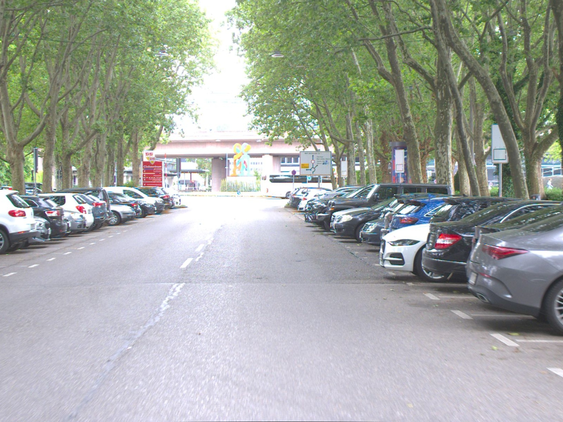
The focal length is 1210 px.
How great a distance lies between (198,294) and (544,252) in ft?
20.2

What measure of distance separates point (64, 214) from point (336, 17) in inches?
451

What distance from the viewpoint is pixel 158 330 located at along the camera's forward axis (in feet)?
42.5

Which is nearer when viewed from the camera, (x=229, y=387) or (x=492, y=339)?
(x=229, y=387)

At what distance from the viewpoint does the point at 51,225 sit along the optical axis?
30279mm

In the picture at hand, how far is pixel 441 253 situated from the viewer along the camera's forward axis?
709 inches

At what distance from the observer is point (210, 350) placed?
11327 mm

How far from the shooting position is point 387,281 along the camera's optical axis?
20.1 metres

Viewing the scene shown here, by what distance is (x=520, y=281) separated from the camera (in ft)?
41.7

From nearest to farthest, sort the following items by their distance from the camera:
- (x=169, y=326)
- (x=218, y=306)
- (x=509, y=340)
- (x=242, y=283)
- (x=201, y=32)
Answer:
(x=509, y=340) → (x=169, y=326) → (x=218, y=306) → (x=242, y=283) → (x=201, y=32)

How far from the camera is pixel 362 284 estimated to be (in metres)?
19.7

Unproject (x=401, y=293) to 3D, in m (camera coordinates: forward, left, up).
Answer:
(18.02, -1.79, -1.22)

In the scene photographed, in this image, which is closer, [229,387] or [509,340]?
[229,387]

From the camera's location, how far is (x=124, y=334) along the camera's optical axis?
12.6 m

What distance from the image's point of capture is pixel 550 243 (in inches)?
506

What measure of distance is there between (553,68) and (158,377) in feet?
189

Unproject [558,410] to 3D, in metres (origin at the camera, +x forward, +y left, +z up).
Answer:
(8.51, -1.95, -1.39)

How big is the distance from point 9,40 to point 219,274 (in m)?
30.6

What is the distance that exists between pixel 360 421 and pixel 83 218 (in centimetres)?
3310

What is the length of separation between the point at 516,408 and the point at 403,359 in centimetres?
244

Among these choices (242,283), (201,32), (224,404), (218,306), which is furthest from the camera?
(201,32)

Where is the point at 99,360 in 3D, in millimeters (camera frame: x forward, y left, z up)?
(10704, 1615, -1325)

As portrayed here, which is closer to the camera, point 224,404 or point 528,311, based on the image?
point 224,404
